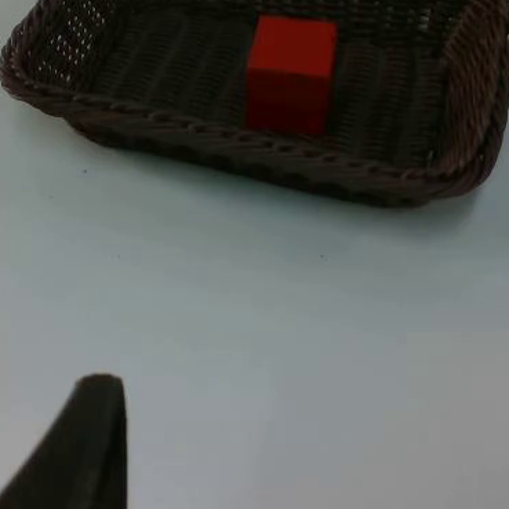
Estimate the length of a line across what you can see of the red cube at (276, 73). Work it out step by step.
Physical span ~ 4.8 cm
Edges: (247, 70), (331, 80)
Apparent span = sqrt((331 - 247)**2 + (80 - 70)**2) = 85 px
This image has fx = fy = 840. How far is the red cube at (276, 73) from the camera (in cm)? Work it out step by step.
Distance = focal length * physical span / apparent span = 840 * 4.8 / 85 = 47.4 cm
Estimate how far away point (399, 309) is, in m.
0.450
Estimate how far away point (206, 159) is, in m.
0.511
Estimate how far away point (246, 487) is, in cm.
39.3
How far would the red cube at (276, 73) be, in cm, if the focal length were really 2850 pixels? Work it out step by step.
Distance = focal length * physical span / apparent span = 2850 * 4.8 / 85 = 160.9 cm
